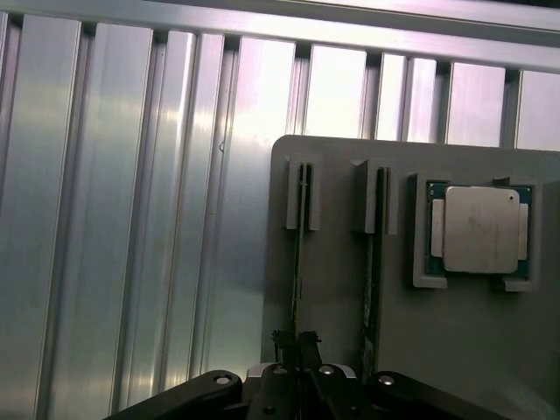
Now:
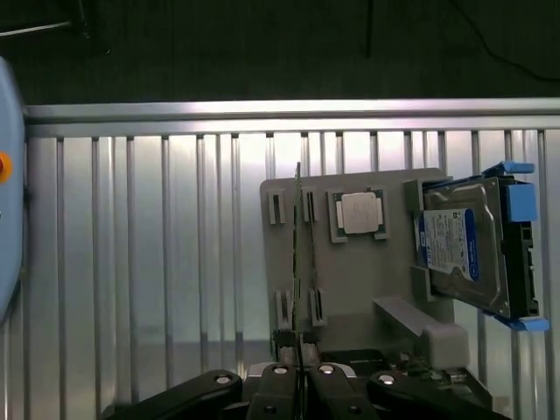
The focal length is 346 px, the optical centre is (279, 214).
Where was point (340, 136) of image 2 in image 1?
[445, 70]
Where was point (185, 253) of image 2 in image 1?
[97, 266]
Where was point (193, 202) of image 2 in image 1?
[129, 164]
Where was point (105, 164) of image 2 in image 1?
out of view
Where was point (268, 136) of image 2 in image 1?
[299, 51]
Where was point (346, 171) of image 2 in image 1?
[450, 140]
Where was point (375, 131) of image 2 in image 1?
[517, 70]
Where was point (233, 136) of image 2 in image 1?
[228, 43]
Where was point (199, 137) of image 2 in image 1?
[158, 36]
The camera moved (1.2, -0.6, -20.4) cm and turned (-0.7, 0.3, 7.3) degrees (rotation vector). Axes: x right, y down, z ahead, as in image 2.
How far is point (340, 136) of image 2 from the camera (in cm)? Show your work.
Same point in image 1: (445, 70)
Lens distortion: small
Without the rotation = (445, 70) rotated by (0.7, -0.3, -7.3) degrees = (424, 45)
Shift in y = 45 - 136 = -91 px
Pixels from centre = 45 - 214 = -169 px
Depth = (focal length * move down - pixels from centre * move ahead) / shift = (346 * (-0.6) - (-169) * (-20.4)) / (-91) = (-207.6 - 3447.6) / (-91) = -3655.2 / (-91) = 40.2 cm
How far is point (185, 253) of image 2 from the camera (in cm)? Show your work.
Same point in image 1: (97, 266)
Lens distortion: small
Without the rotation = (97, 266) rotated by (0.7, -0.3, -7.3) degrees = (103, 285)
Shift in x = 103 - 185 = -82 px
Pixels from centre = 103 - 279 = -176 px
Depth = (focal length * move right - pixels from centre * move ahead) / shift = (346 * 1.2 - (-176) * (-20.4)) / (-82) = (415.2 - 3590.4) / (-82) = -3175.2 / (-82) = 38.7 cm
